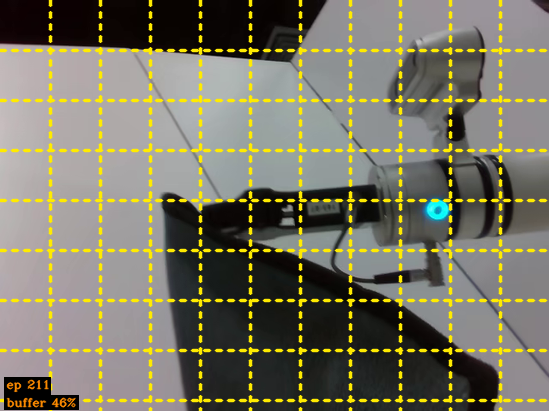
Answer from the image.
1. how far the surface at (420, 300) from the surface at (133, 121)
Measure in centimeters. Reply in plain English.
roughly 51.4 cm
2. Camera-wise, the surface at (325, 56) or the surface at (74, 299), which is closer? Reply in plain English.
That would be the surface at (74, 299).
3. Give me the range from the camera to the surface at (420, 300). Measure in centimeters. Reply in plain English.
Its depth is about 79.0 cm.
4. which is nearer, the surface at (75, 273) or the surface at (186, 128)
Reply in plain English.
Closer: the surface at (75, 273)
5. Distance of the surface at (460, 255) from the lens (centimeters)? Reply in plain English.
Depth: 88.2 cm.
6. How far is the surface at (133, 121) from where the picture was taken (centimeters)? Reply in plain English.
Its depth is about 80.2 cm.
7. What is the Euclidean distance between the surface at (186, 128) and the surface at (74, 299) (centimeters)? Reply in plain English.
approx 36.1 cm
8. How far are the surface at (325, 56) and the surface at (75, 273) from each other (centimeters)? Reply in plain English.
I get 69.6 cm.
